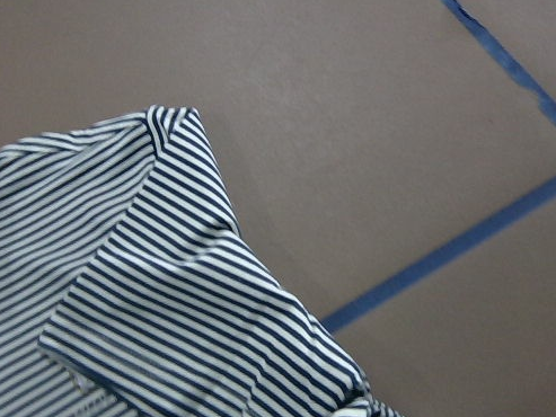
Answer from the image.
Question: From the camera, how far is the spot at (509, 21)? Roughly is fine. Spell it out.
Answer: three hundred thirty-five millimetres

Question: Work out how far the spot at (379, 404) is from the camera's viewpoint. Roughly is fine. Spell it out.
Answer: two hundred forty-six millimetres

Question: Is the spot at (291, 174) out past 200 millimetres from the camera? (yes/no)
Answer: yes

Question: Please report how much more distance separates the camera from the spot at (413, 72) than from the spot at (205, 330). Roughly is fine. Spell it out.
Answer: fifty-three millimetres

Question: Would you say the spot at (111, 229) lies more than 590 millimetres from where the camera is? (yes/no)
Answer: no

